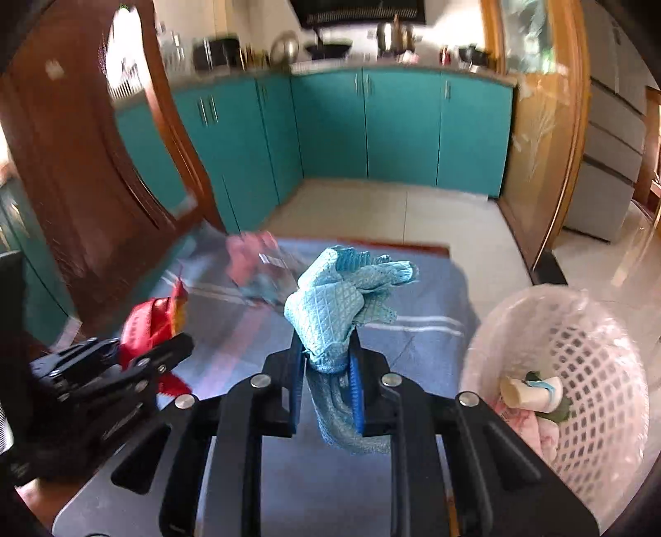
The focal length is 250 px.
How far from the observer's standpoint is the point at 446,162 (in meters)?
1.237

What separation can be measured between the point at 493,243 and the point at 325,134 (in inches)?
42.48

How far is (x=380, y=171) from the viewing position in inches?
55.21

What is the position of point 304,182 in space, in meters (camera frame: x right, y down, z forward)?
(-0.144, -0.549, 1.571)

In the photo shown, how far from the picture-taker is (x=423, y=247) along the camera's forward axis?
35.3 centimetres

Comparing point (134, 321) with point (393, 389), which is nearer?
point (393, 389)

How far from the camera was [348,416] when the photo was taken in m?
0.099

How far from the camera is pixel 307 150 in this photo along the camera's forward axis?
1.431 metres

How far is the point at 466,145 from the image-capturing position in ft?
3.695

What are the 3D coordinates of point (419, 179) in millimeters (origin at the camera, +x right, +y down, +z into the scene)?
(545, -520, 1361)

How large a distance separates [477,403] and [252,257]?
0.292 m

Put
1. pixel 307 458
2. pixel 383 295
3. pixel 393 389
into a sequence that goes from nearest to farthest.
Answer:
pixel 393 389, pixel 383 295, pixel 307 458

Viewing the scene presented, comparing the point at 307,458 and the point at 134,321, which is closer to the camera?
the point at 134,321

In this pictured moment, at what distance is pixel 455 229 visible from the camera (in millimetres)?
1114

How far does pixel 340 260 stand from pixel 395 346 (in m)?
0.152

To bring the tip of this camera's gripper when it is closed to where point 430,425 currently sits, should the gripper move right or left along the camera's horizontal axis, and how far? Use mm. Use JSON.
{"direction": "right", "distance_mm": 26}

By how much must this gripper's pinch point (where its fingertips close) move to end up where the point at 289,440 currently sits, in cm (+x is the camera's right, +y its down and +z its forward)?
(-3.3, 11.2, 5.1)

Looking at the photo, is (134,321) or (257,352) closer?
(134,321)

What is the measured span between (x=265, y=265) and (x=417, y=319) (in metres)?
0.185

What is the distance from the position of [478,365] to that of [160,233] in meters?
0.407

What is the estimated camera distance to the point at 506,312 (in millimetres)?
194

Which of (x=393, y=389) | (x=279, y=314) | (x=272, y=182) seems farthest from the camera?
(x=272, y=182)

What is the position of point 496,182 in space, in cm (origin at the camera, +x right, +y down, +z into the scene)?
(100.2, -50.4, 119.7)

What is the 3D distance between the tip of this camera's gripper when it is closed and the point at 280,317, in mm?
172

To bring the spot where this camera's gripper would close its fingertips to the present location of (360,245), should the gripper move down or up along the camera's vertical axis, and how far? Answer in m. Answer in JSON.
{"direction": "up", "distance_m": 0.069}

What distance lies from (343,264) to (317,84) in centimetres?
142.6

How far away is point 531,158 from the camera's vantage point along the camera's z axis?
80.6 centimetres
